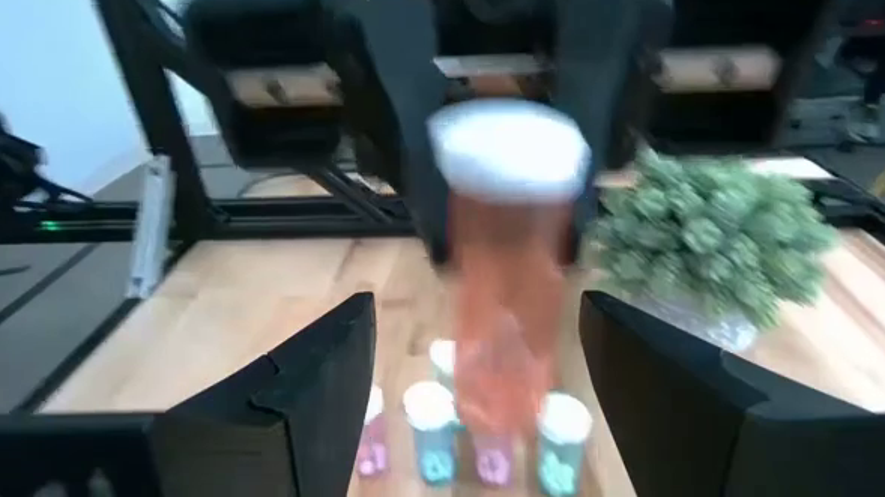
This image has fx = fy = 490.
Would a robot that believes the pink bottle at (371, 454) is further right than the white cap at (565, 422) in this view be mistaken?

yes

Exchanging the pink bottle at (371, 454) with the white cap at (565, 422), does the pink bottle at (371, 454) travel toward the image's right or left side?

right

